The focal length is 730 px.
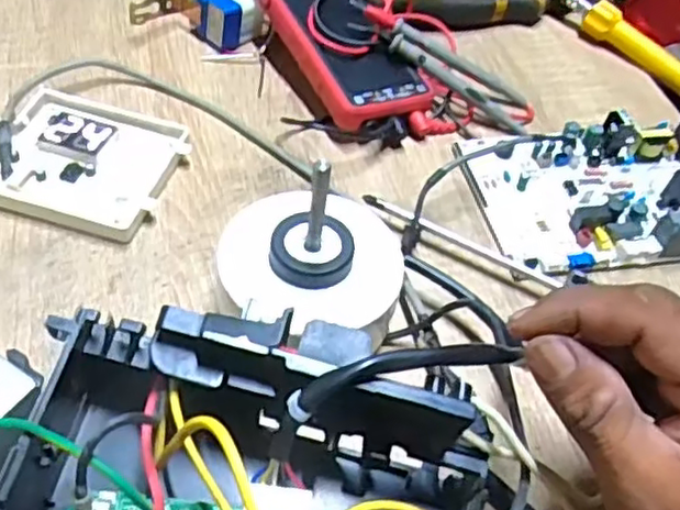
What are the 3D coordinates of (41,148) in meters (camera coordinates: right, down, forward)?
(-0.182, -0.065, 0.436)

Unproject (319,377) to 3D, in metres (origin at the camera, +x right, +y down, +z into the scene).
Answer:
(-0.007, 0.043, 0.256)

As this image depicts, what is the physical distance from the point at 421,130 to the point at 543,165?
0.268 feet

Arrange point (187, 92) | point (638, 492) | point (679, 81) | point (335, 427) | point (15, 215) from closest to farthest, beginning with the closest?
point (638, 492)
point (335, 427)
point (15, 215)
point (187, 92)
point (679, 81)

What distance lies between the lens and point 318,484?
1.016ft

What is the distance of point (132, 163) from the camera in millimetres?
439

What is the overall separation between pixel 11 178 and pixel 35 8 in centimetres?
19.3

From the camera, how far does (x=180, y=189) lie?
44.3 cm

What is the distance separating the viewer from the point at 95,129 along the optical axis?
17.53 inches

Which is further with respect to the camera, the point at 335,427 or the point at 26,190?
the point at 26,190

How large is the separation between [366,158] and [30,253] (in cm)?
21.5

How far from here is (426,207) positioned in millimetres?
457

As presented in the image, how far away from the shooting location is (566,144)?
1.602 ft

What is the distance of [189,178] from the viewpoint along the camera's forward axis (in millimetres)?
449

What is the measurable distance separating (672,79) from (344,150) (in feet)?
0.872

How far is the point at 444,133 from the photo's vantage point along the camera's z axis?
1.645 ft

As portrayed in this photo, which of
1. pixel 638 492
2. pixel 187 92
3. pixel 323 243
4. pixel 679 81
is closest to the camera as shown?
pixel 638 492

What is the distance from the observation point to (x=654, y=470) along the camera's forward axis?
244mm

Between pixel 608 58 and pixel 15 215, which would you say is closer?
pixel 15 215

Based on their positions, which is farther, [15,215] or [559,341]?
[15,215]

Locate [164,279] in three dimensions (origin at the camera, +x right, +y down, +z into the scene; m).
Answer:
(-0.097, 0.014, 0.398)

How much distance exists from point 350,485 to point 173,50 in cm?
35.6

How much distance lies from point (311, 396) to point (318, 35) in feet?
1.011
